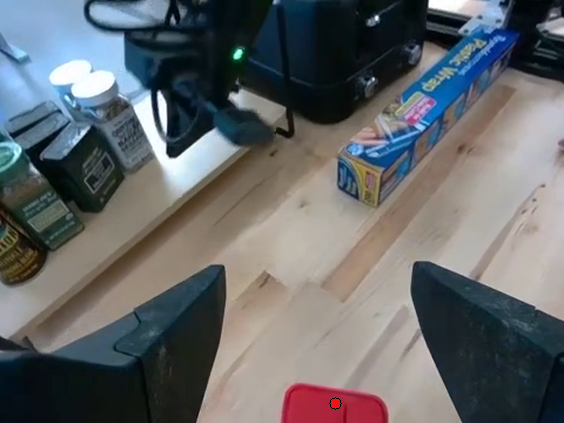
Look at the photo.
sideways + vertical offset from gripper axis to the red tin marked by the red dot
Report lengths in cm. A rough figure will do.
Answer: 3 centimetres to the right / 14 centimetres down
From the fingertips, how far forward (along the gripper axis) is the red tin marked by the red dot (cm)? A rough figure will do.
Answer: About 9 centimetres
